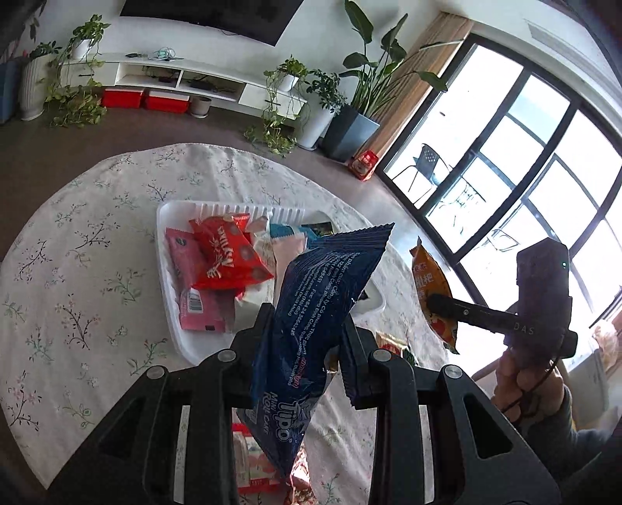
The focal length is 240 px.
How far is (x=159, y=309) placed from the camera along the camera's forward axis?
0.208 metres

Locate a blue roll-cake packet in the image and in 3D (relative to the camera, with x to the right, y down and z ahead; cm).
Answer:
[311, 311], at (0.4, 2.6, 9.9)

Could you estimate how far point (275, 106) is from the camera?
5.357ft

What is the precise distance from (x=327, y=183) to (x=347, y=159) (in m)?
0.707

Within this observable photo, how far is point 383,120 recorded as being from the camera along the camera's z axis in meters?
2.169

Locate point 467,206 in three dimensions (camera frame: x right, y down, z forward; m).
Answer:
(1.626, -0.426, 1.961)

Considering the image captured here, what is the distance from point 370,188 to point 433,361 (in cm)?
207.1

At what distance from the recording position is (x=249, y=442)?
15.4cm

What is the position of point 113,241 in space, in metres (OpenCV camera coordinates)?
(-0.224, -0.009, 0.220)

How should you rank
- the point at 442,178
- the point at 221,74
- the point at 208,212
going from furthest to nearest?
the point at 442,178
the point at 221,74
the point at 208,212

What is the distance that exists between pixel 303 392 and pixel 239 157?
473 mm

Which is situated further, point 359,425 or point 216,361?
point 359,425

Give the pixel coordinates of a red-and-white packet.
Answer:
[249,458]

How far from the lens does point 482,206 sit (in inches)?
71.82

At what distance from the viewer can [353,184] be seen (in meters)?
2.065

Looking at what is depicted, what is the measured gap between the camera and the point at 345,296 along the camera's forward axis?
0.097 metres

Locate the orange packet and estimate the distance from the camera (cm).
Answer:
[434,288], 20.8 cm

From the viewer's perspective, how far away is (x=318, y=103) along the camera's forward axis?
177.4cm

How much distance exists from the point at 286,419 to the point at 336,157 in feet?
7.788

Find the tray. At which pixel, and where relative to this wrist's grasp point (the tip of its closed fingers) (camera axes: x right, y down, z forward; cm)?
(165,272), offset (-13.4, -1.3, 7.7)

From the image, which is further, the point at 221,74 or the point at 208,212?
the point at 221,74
